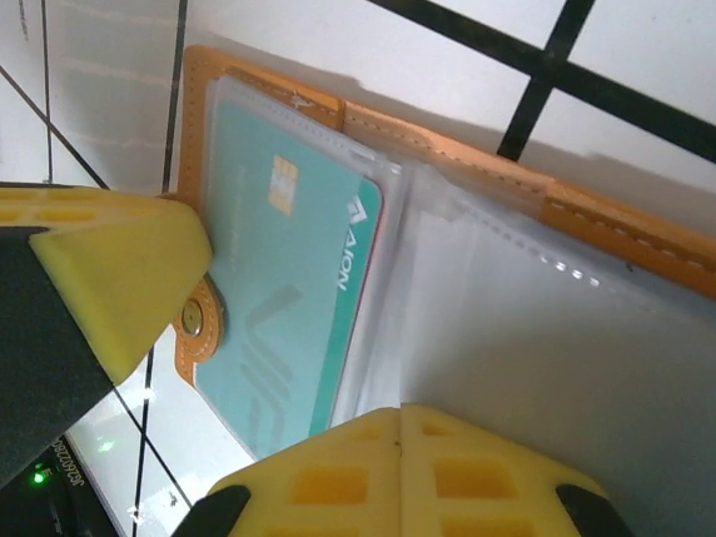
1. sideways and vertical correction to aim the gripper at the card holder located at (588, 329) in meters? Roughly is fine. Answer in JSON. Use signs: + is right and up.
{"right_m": 0.02, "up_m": 0.03}
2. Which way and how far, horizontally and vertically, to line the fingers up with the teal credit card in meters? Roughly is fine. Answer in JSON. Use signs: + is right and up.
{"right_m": -0.02, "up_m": 0.03}
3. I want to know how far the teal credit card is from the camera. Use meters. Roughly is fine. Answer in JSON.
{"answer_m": 0.10}
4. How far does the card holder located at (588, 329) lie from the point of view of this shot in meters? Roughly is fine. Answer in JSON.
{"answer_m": 0.07}
